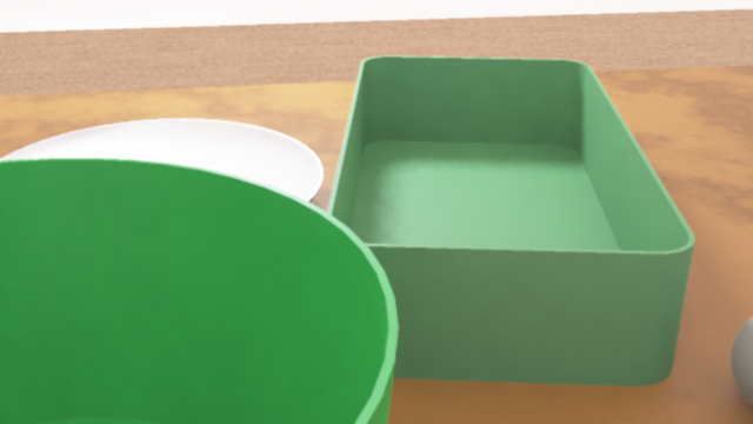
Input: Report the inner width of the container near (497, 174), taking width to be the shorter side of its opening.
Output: 141 mm.
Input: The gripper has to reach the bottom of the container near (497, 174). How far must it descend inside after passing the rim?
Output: 58 mm.
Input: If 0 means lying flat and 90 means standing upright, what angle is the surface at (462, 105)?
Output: 90°.
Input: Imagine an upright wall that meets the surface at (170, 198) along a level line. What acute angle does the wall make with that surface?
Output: 4°.
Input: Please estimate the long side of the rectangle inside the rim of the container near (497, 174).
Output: 268 mm.
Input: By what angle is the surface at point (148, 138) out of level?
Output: 37°.
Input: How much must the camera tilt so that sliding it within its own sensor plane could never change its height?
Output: 65°.
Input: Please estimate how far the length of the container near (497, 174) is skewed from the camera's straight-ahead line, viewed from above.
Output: 2°.
